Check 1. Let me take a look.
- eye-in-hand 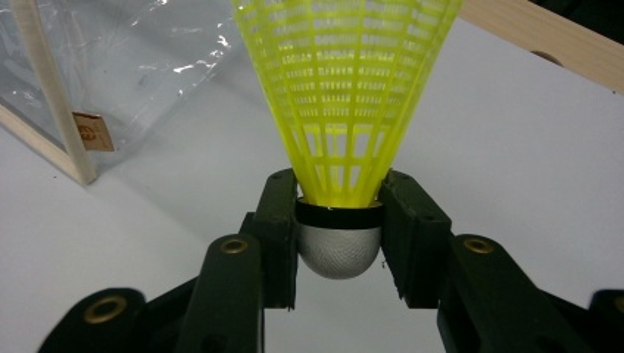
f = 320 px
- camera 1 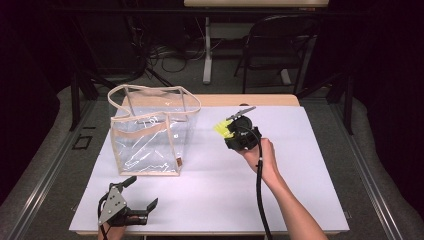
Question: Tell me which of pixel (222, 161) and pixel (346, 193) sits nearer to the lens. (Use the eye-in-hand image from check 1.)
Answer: Pixel (346, 193)

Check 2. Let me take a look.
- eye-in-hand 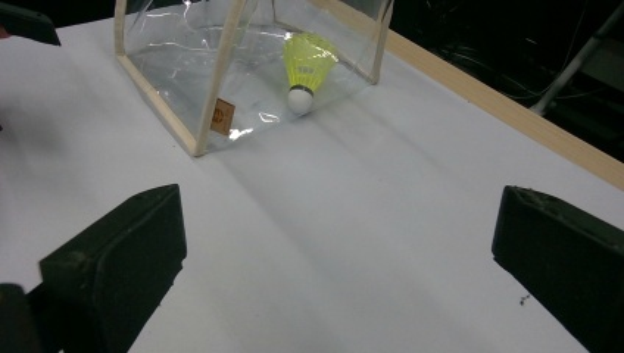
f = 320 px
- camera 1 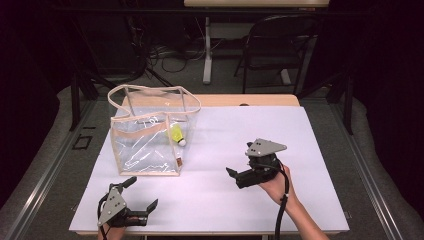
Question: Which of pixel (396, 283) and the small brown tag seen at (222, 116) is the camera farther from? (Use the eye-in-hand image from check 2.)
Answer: The small brown tag seen at (222, 116)

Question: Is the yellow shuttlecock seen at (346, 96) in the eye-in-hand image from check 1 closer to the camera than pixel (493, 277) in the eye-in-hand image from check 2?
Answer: Yes

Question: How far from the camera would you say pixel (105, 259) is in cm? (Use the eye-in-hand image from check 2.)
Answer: 5.6 centimetres

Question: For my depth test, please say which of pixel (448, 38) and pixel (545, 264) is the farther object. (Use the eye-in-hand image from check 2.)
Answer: Pixel (448, 38)

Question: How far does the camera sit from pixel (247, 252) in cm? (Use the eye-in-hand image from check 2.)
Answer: 24.7 centimetres

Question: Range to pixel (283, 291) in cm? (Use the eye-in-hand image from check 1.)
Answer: 6.5 centimetres

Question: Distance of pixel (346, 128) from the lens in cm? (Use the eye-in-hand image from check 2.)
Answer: 35.0 centimetres

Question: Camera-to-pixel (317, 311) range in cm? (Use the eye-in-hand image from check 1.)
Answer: 21.3 centimetres

